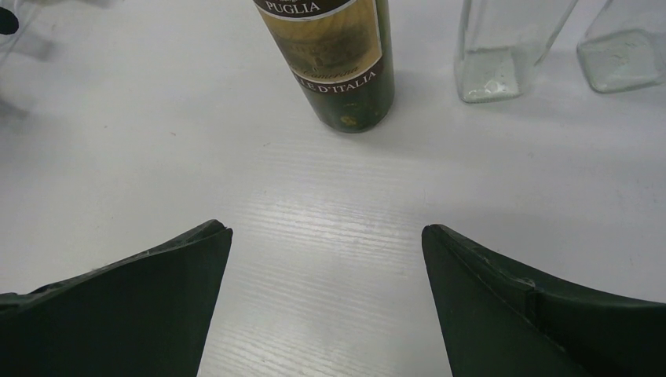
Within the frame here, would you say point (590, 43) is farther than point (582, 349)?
Yes

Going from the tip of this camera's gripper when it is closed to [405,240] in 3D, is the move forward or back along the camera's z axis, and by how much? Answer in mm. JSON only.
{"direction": "forward", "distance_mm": 118}

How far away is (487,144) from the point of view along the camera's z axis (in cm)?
27.3

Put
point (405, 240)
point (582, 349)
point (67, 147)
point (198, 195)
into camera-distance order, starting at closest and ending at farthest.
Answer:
1. point (582, 349)
2. point (405, 240)
3. point (198, 195)
4. point (67, 147)

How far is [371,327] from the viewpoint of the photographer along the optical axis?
10.05 inches

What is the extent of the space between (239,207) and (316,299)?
4.21 inches

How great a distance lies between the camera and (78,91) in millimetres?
398

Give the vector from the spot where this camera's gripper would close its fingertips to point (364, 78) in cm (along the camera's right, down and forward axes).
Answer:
(2.5, -9.0, 7.4)

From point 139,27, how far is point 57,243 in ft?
0.858

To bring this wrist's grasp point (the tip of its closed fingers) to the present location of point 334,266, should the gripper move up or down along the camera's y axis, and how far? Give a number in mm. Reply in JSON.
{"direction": "down", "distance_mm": 46}

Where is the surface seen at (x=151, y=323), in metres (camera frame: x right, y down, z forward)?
(-0.044, 0.034, 0.082)

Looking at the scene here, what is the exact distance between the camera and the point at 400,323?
251mm

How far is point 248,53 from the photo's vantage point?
0.355 metres

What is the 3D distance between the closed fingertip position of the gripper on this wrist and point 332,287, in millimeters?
136

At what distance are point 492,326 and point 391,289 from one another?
174 mm

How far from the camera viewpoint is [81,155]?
0.369m

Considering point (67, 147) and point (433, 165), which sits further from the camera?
point (67, 147)

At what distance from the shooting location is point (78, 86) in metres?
0.401

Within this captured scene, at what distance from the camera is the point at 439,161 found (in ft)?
0.914

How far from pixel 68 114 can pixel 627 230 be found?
0.550 m

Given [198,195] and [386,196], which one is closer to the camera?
[386,196]

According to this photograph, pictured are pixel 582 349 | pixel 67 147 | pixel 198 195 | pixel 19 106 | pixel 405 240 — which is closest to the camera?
pixel 582 349

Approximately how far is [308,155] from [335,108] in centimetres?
6.3

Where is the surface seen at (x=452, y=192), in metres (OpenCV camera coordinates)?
(0.097, 0.005, 0.269)

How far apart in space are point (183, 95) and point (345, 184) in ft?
0.681

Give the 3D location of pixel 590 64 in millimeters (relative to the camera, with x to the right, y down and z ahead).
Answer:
(209, -98, 269)

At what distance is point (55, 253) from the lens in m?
0.341
